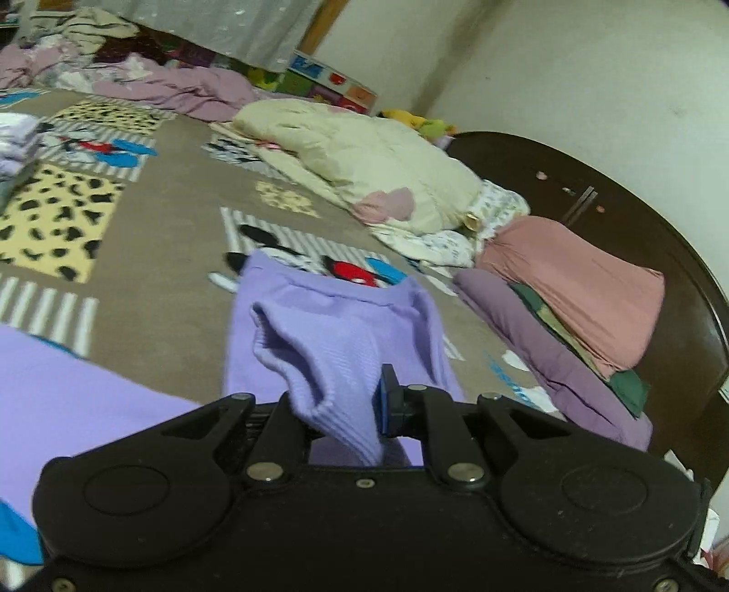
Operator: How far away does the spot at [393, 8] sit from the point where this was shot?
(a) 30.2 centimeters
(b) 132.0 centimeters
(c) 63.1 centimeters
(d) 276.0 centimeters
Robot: b
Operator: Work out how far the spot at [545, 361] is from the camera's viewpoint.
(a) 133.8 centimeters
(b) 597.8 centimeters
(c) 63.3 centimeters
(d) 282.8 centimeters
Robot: c
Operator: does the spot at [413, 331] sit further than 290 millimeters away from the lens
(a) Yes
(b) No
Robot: a
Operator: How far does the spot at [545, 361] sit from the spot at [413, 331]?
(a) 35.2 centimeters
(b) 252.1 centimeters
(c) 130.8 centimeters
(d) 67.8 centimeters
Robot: a
